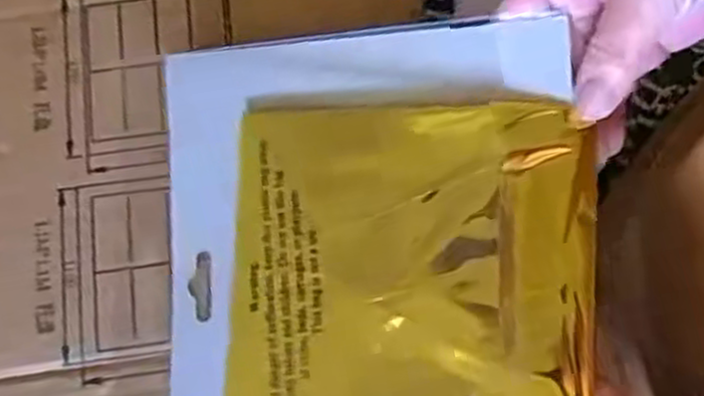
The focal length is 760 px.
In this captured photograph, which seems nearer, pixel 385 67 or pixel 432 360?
pixel 432 360

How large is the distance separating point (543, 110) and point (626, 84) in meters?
0.03

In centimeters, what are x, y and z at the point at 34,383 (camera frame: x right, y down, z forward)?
(-12.4, 7.4, 31.7)

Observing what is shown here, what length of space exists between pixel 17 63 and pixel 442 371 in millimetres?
230

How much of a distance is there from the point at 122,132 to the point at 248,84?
62 mm

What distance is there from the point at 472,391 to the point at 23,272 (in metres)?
0.19

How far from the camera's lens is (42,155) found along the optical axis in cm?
34.4

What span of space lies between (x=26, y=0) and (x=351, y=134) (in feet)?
0.55

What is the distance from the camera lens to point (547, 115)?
0.958 ft

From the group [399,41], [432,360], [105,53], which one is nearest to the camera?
[432,360]

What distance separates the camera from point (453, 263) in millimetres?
287

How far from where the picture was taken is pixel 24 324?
32.4 centimetres

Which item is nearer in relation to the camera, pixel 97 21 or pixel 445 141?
pixel 445 141

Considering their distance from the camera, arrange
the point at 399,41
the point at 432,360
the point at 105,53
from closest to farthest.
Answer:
the point at 432,360, the point at 399,41, the point at 105,53

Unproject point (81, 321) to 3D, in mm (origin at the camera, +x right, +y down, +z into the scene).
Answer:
(-107, 51, 321)

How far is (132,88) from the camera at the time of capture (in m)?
0.35

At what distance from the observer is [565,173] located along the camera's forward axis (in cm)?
28.5

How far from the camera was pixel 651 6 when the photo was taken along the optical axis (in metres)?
0.27

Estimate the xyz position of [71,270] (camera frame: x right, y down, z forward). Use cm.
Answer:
(-11.3, 3.0, 32.9)

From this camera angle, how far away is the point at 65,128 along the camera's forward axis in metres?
0.35

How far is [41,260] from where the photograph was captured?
33.1 centimetres

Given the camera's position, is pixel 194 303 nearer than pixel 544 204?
No

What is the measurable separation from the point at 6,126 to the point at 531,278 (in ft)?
0.76
